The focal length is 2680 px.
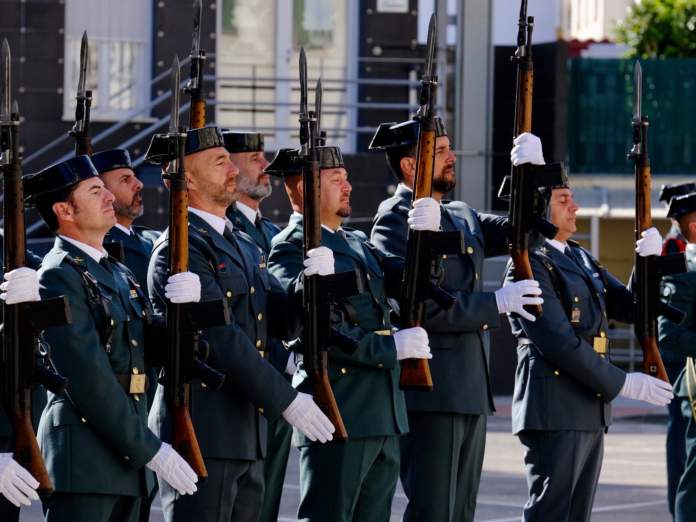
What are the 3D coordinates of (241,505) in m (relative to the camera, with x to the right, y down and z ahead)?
(-0.41, 0.94, 10.29)

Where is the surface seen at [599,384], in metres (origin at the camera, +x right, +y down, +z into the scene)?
(1.14, 0.56, 12.21)

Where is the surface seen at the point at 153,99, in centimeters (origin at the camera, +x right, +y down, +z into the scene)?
(-217, -179, 2980)

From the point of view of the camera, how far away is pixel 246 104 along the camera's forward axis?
3037 cm

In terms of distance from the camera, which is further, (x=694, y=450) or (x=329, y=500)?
(x=694, y=450)

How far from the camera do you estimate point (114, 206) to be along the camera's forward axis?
40.8 feet

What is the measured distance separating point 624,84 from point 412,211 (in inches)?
1008

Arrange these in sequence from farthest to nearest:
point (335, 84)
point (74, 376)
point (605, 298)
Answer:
point (335, 84) → point (605, 298) → point (74, 376)

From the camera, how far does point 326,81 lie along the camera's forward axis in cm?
3128

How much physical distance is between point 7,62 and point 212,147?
1732mm

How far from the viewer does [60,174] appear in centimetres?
972

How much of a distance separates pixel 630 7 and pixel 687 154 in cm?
1963

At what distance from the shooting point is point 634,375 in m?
12.4

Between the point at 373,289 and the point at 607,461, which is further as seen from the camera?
the point at 607,461

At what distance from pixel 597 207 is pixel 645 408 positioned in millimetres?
7769

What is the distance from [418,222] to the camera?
439 inches

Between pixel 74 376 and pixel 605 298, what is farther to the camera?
pixel 605 298

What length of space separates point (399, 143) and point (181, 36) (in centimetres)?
1712

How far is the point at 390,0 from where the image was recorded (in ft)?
102

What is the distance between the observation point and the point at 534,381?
1241cm

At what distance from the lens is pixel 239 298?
407 inches

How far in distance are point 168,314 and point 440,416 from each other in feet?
8.61

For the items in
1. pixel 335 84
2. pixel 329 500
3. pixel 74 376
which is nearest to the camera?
pixel 74 376
